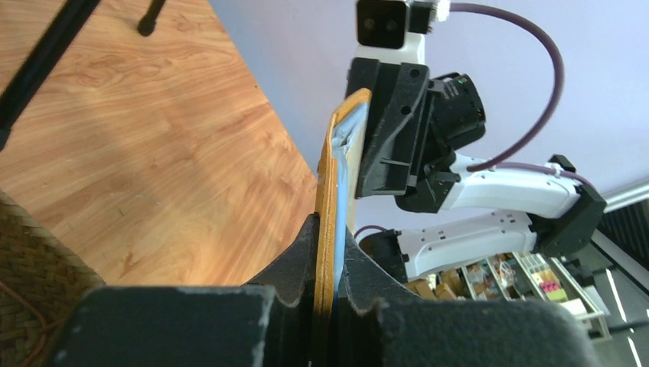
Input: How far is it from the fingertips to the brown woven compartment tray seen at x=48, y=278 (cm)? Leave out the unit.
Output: 16.7
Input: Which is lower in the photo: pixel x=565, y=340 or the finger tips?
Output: pixel x=565, y=340
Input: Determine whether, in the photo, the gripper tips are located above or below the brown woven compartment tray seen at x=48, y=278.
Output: above
